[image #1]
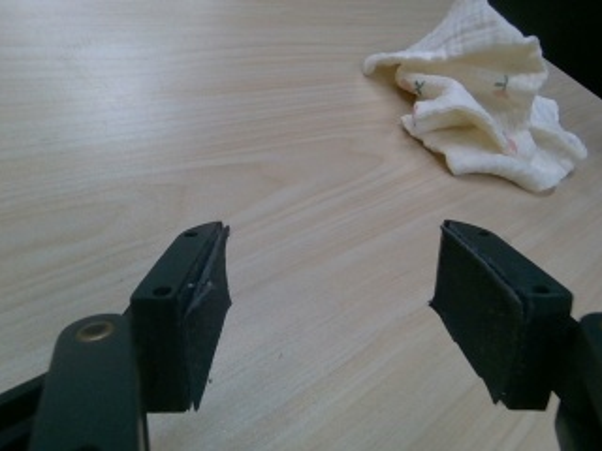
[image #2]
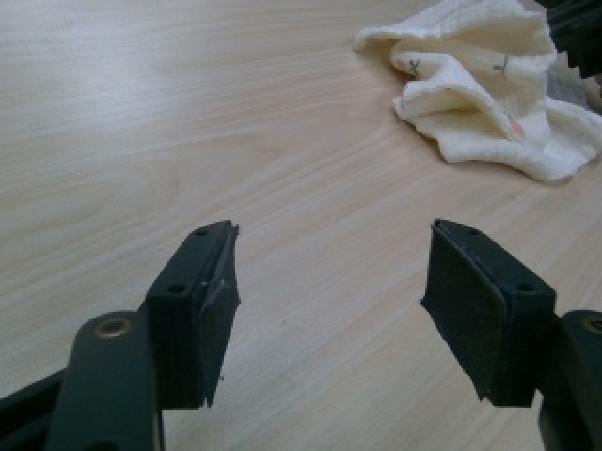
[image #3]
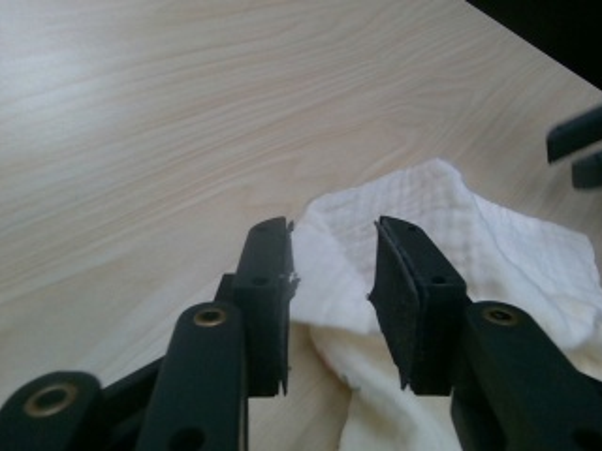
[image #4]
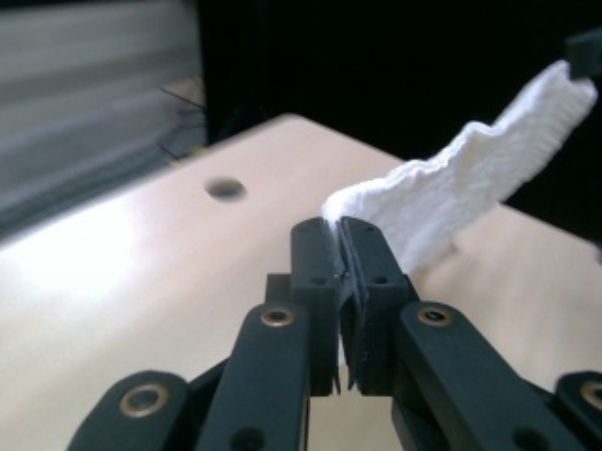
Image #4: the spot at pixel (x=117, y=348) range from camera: 13.3 inches
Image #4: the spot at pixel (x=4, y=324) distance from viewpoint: 13.5 inches
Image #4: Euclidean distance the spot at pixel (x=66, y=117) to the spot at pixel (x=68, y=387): 55.5 inches
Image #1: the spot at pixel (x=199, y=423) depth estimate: 5.5 inches
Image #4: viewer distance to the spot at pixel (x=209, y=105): 59.8 inches
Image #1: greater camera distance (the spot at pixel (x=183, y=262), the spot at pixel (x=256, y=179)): The spot at pixel (x=256, y=179)
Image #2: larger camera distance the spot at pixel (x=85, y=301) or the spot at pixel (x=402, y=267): The spot at pixel (x=402, y=267)
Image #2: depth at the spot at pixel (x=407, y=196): 9.1 inches
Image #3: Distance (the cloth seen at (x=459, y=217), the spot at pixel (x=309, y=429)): 5.8 inches
